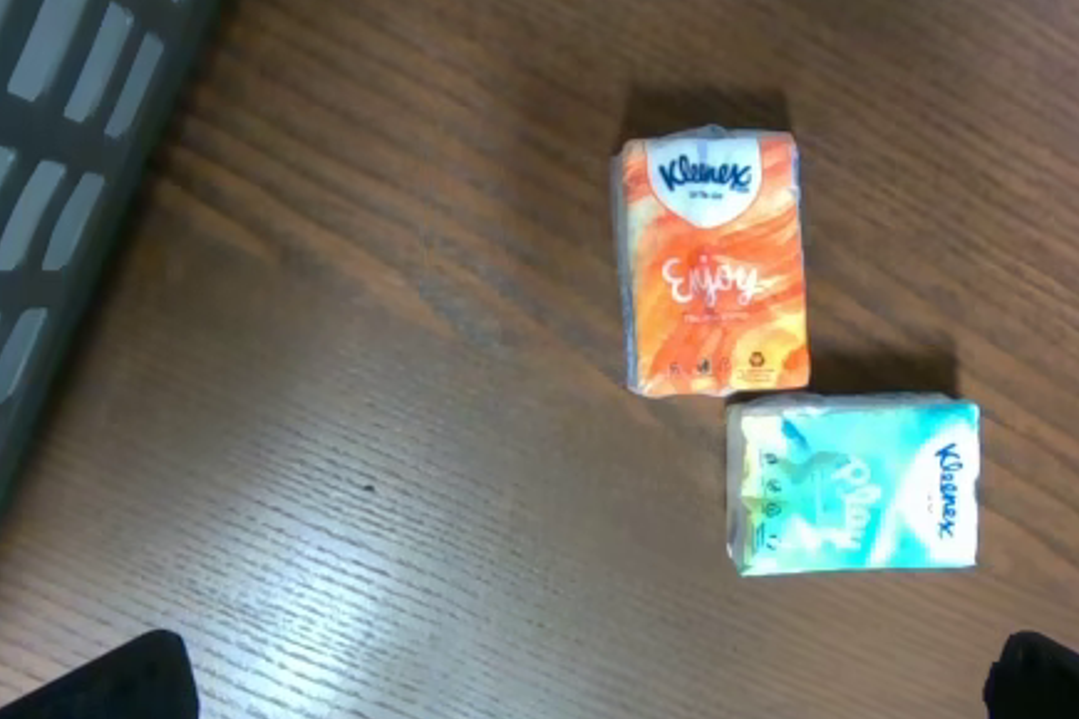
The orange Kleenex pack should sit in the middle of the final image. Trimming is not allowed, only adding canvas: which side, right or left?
right

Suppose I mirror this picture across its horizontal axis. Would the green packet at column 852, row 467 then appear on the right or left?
right

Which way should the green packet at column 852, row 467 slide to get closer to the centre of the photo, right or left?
left

